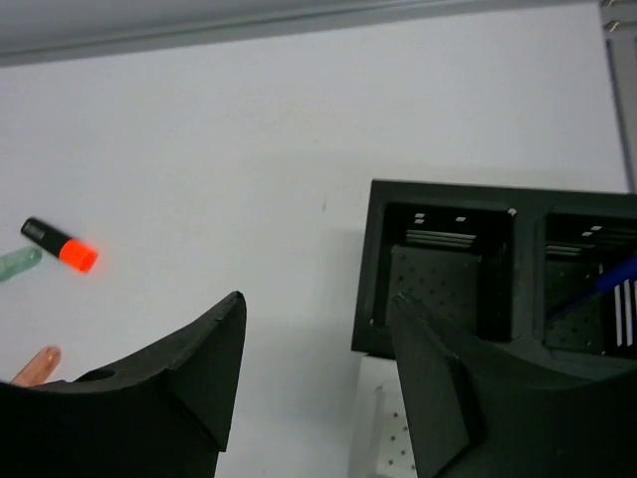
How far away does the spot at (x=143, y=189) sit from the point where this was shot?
~437 millimeters.
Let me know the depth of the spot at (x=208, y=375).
~98 millimeters.
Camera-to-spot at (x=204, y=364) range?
~95 millimeters.
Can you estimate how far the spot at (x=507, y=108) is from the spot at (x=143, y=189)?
~392 millimeters.
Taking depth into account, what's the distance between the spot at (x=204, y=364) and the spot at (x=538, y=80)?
~418 millimeters.
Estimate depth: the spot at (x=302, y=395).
~346 millimeters.
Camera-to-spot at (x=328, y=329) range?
~357 millimeters.
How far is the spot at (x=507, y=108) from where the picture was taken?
~380 millimeters.
